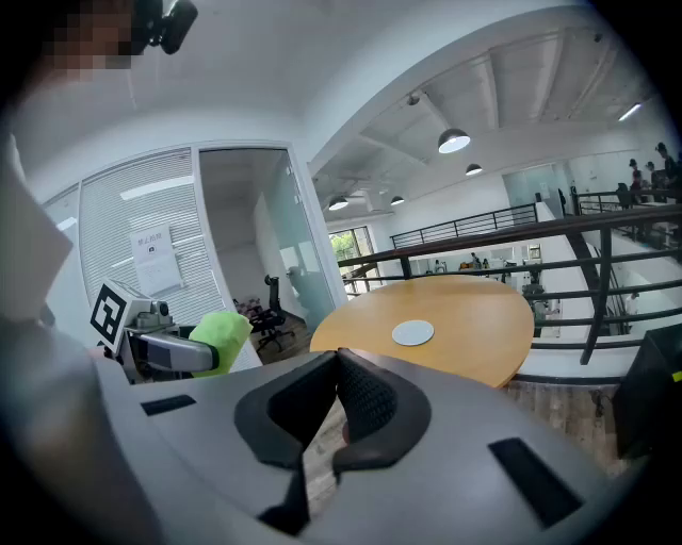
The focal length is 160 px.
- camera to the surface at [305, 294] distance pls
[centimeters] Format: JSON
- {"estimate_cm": 208}
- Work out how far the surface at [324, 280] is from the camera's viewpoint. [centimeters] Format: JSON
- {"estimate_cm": 165}
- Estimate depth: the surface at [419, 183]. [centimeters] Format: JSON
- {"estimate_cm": 566}
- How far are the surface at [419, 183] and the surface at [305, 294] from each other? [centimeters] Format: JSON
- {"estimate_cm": 635}
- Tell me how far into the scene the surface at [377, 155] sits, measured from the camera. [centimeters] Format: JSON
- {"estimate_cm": 411}
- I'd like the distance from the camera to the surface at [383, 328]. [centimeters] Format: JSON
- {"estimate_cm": 66}
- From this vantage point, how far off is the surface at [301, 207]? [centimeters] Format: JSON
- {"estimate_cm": 158}
